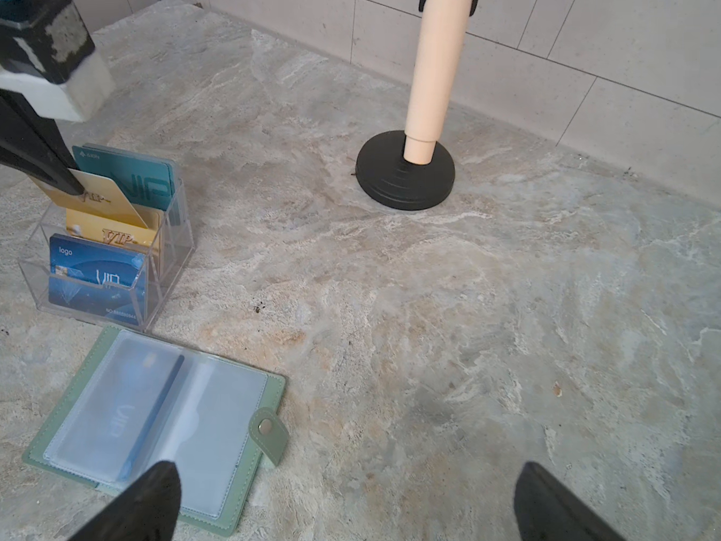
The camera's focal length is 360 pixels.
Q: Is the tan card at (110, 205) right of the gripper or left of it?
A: left
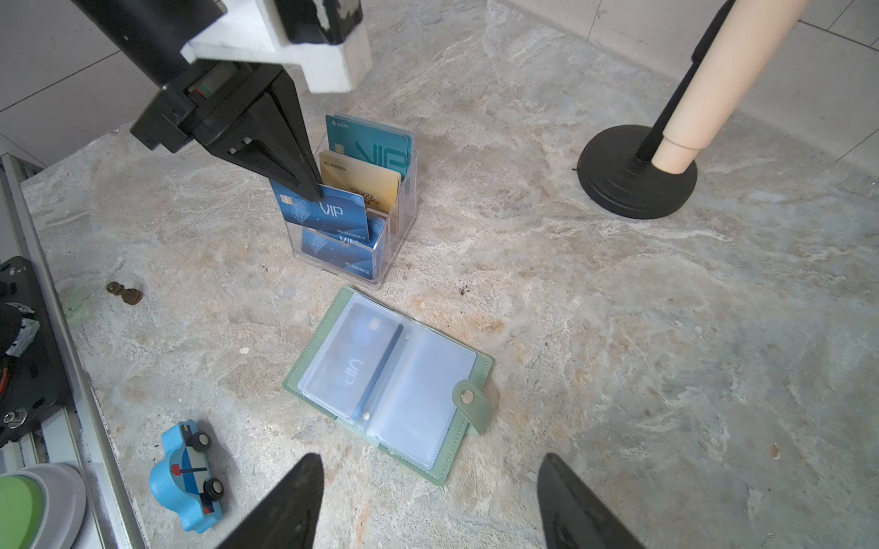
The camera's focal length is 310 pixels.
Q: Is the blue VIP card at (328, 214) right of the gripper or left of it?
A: left
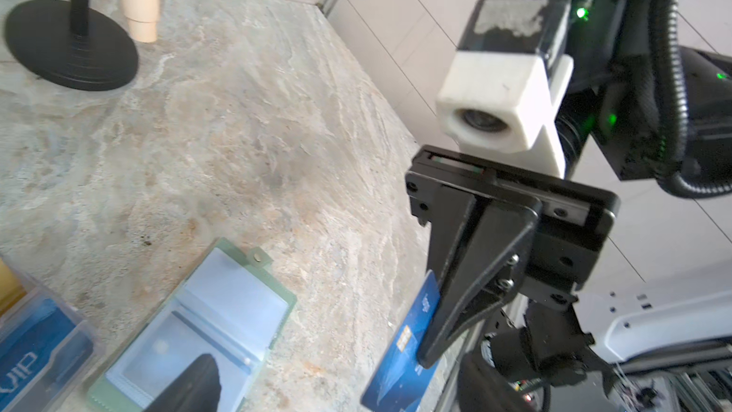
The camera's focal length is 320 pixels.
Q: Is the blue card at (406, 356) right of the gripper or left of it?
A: right
